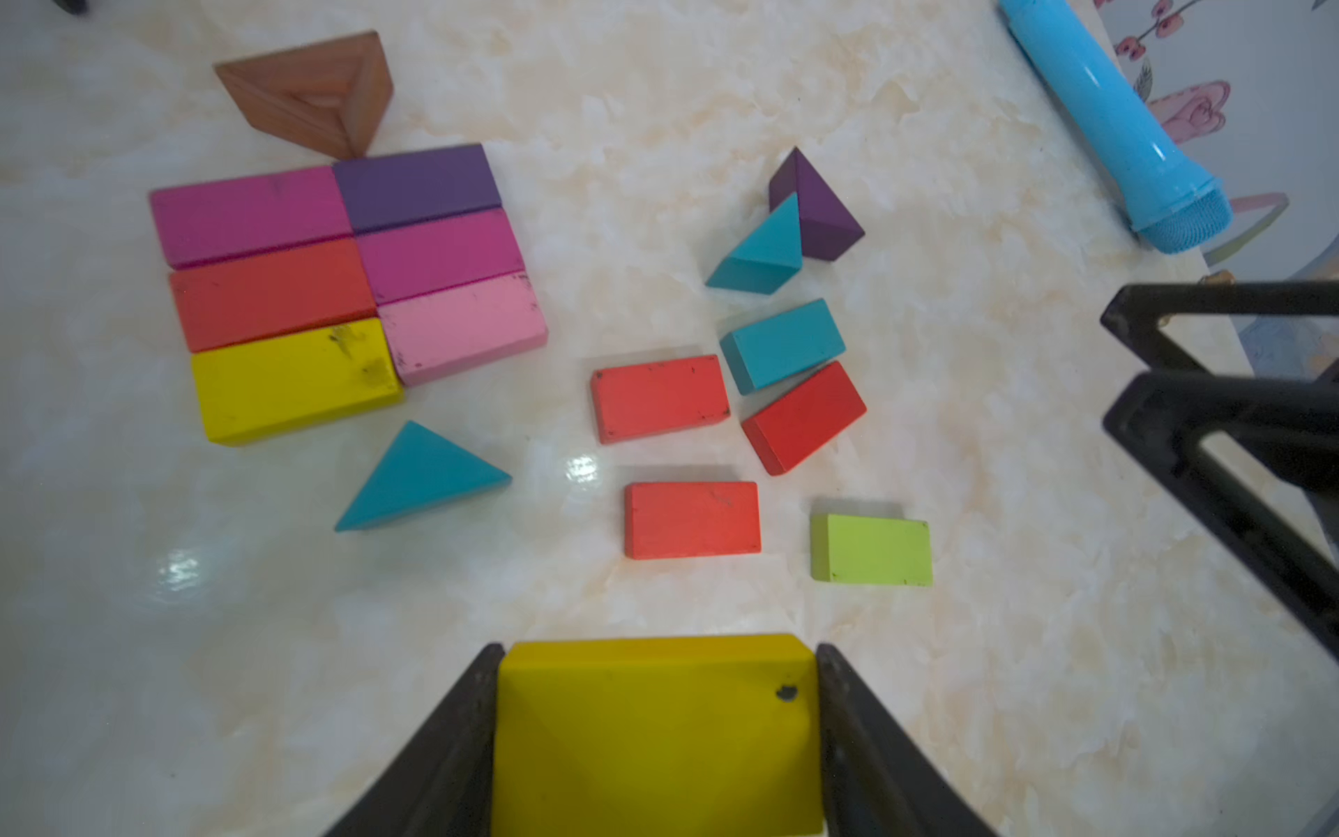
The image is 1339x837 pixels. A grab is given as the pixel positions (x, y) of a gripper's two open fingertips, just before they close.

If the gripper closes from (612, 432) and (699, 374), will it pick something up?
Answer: No

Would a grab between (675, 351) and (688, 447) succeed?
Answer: Yes

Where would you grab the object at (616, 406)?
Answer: [[646, 347], [669, 460]]

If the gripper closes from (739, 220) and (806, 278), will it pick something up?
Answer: Yes

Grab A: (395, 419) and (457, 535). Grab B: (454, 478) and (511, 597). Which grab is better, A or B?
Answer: A

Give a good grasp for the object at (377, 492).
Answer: [[415, 404], [446, 538]]

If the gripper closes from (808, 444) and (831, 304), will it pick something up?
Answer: No

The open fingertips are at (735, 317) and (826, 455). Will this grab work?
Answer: Yes

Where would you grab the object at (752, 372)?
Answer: [[720, 321], [843, 448]]

